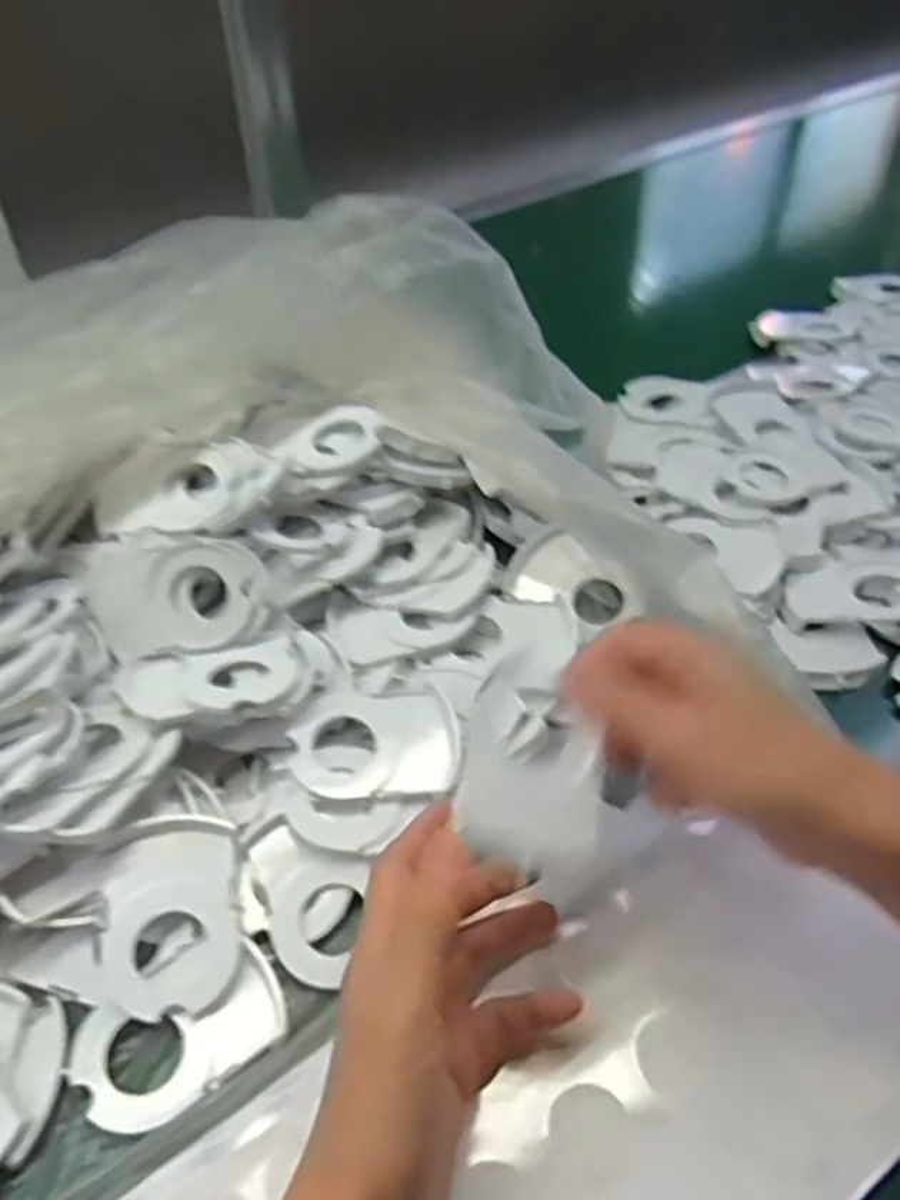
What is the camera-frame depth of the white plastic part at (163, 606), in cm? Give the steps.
Opposite edges: (87, 605), (270, 578)
Actual span across the view ≈ 9.5 cm
Span in the image = √((270 - 87)² + (605 - 578)²) = 185 px
Focal length ≈ 860 px
Depth = focal length · actual span / span in the image = 860 · 9.5 / 185 = 44.2 cm
